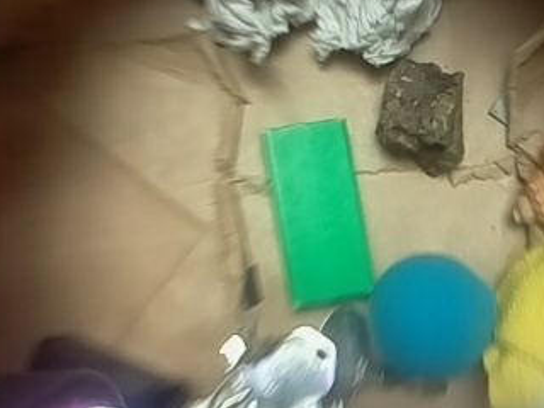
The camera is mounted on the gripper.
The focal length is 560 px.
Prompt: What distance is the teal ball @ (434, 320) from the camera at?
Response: 6.8 inches

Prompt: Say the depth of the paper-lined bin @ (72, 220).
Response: 8.4 inches

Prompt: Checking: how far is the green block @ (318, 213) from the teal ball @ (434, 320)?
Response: 2.1 inches

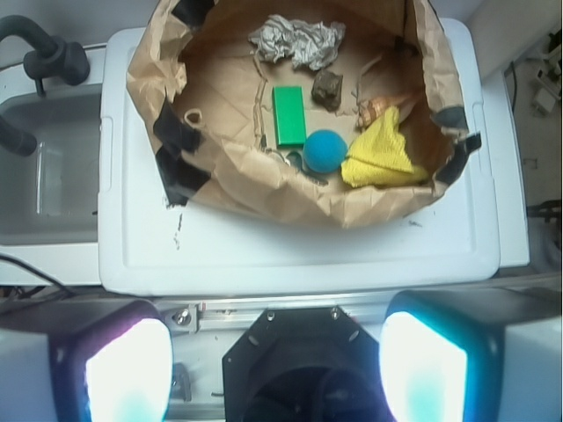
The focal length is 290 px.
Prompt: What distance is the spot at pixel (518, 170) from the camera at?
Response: 11.5 inches

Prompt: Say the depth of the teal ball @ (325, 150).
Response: 10.6 inches

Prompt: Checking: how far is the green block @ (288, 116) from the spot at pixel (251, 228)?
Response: 4.6 inches

